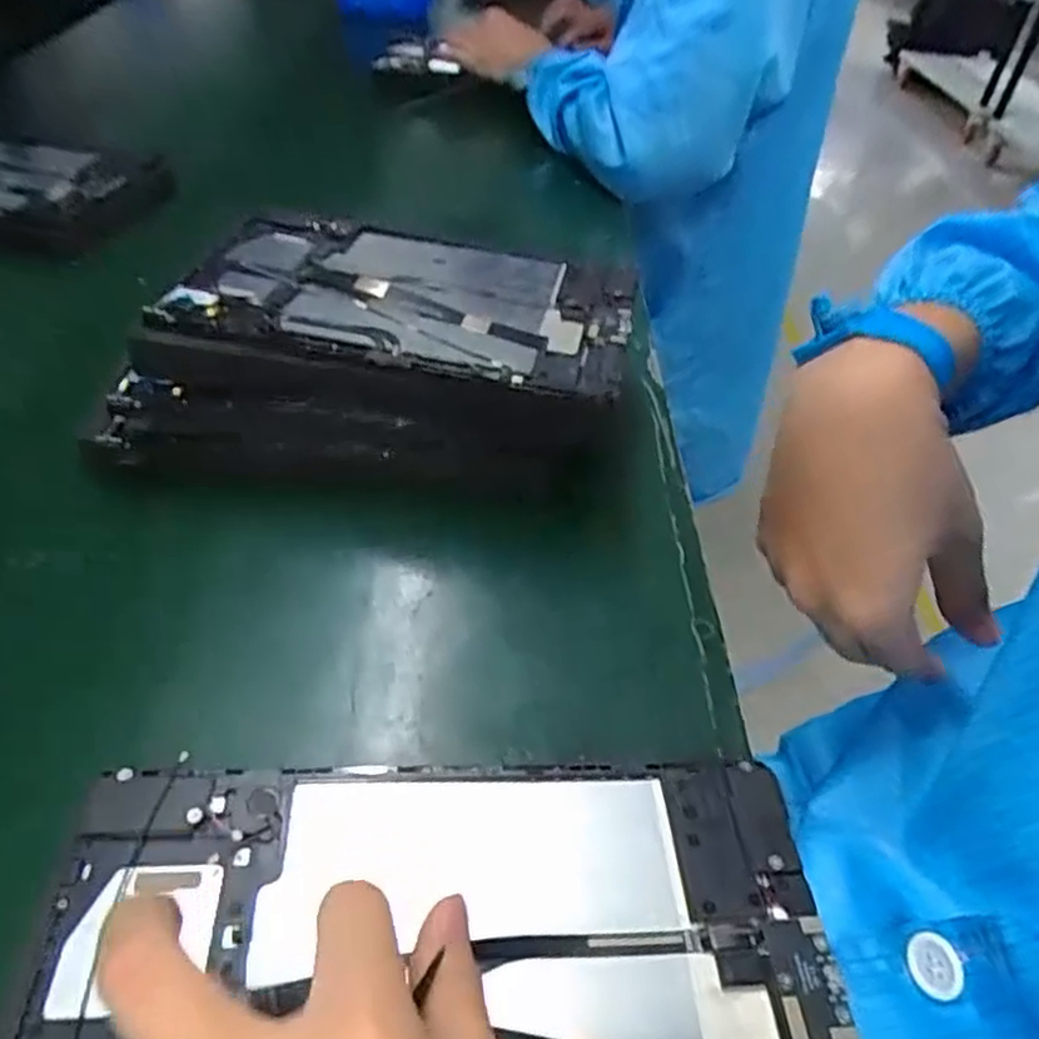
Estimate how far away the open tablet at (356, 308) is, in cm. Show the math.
Endpoints: (141, 311), (623, 378)
Physical size: about 26.8 cm
Size in pixels = sqrt((623 - 141)^2 + (378 - 311)^2) = 487 px
Focal length: about 790 px
Distance = focal length * physical size / size in pixels = 790 * 26.8 / 487 = 43.5 cm
